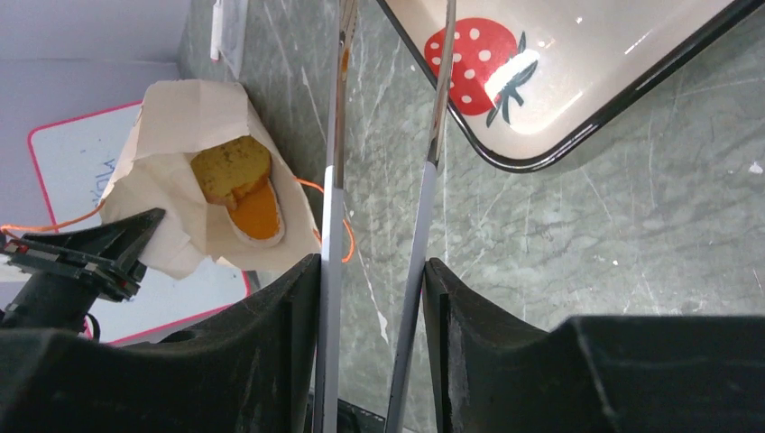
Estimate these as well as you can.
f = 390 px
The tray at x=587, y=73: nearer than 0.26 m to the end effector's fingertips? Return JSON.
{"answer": true}
